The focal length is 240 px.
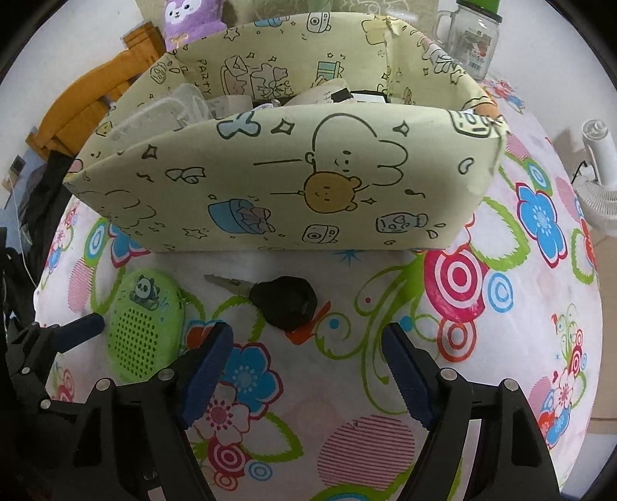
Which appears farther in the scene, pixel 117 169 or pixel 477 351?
pixel 477 351

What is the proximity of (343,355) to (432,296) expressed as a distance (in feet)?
0.21

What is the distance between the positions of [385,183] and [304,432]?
0.13m

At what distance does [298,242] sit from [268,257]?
0.03 m

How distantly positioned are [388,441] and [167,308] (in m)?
0.16

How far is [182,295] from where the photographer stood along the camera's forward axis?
14.3 centimetres

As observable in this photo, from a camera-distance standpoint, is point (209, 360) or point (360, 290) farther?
point (360, 290)

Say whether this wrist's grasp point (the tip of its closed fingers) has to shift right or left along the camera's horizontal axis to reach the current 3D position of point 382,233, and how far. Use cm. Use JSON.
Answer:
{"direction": "right", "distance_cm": 3.4}

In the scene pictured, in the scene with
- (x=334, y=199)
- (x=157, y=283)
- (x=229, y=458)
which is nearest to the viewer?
(x=334, y=199)

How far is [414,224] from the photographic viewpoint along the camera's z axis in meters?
0.10

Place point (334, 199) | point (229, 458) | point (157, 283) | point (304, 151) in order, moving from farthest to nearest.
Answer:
point (157, 283)
point (229, 458)
point (334, 199)
point (304, 151)

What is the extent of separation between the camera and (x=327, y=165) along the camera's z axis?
6.7 centimetres

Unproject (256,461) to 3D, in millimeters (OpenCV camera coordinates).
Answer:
(-30, 119, 104)

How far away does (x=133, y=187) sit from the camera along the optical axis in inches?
2.92

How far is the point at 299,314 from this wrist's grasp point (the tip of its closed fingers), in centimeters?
1.0

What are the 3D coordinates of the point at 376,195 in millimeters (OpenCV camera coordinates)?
(25, -24, 79)

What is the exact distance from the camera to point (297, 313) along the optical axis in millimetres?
130

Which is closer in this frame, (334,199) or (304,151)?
(304,151)

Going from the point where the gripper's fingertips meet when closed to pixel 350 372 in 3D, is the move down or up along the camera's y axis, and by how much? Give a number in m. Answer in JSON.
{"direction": "down", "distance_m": 0.023}

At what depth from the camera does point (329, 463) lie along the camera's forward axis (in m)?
0.10

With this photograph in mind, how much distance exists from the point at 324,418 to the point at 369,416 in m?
0.03

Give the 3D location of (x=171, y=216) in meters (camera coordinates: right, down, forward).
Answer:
(-0.064, -0.022, 0.098)

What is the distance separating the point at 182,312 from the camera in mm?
135

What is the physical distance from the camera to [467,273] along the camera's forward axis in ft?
0.42

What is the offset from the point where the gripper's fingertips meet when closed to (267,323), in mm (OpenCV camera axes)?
(-24, -2, 3)

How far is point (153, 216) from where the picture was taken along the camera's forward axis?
9.7 cm

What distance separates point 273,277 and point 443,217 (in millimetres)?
98
